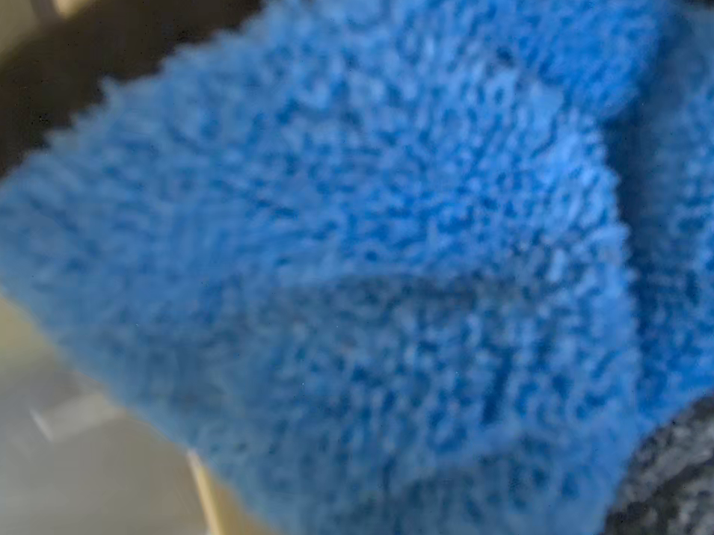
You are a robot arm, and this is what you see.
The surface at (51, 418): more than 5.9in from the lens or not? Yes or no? No
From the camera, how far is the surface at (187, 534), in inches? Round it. About 4in
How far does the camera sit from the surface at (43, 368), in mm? About 103mm
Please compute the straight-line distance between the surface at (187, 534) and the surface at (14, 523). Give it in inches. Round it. About 1in
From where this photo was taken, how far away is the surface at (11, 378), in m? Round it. About 0.10m
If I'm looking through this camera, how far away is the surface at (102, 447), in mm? About 107mm
